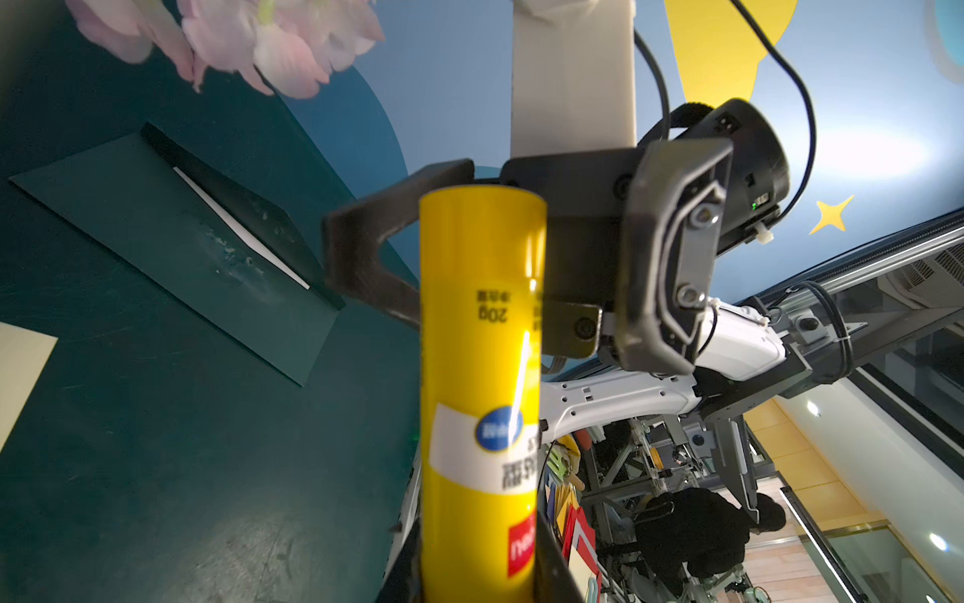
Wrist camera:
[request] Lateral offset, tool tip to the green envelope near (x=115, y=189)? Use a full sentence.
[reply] The lateral shift required before the jaws line up with the green envelope near (x=115, y=189) is 27.1 centimetres to the left.
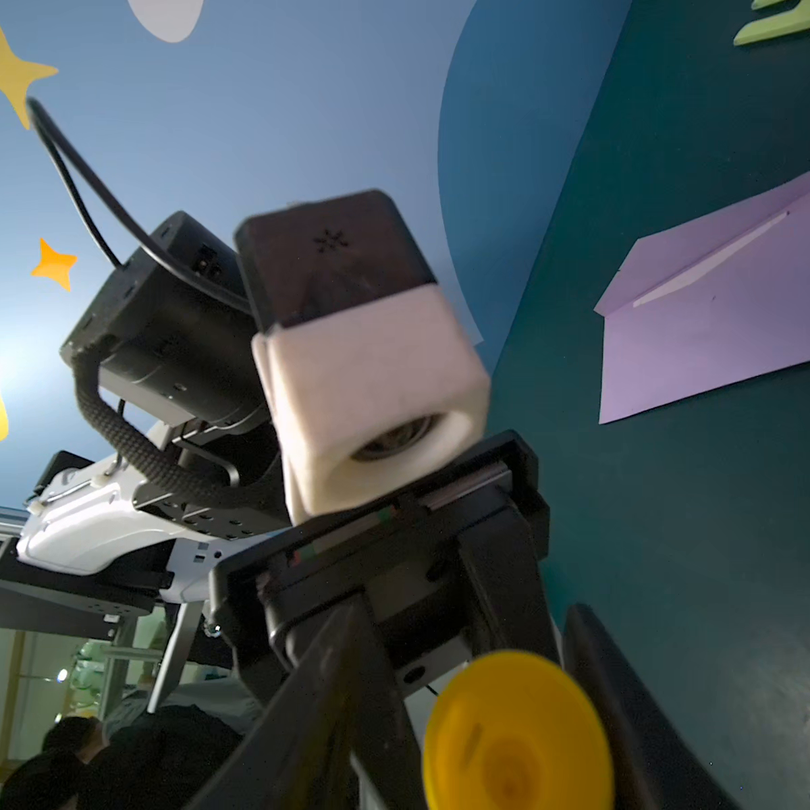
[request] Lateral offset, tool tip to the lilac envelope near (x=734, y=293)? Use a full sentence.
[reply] The lateral shift required before the jaws line up with the lilac envelope near (x=734, y=293) is 20.4 centimetres to the right.
